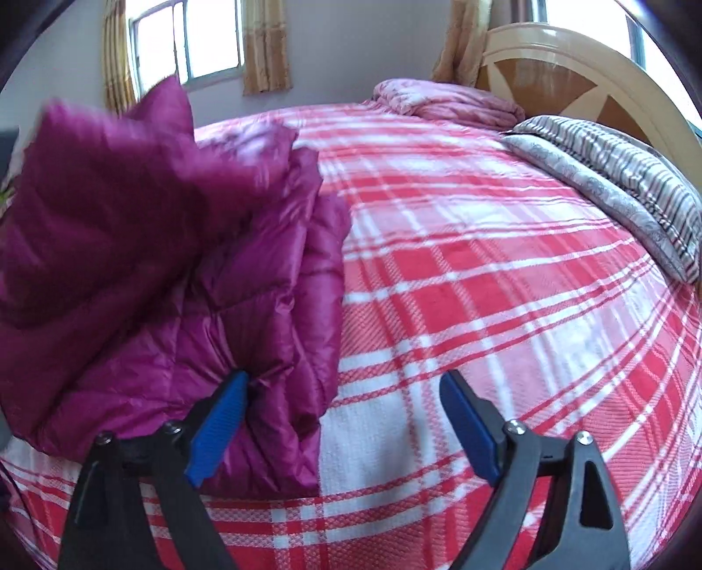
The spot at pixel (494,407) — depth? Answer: About 0.078 m from the camera.
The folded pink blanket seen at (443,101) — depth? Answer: About 0.711 m from the camera.
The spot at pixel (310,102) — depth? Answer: About 1.712 m from the camera.
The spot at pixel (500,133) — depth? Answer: About 0.674 m from the camera.
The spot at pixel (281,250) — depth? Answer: About 0.144 m from the camera.
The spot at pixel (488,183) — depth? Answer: About 0.331 m from the camera.
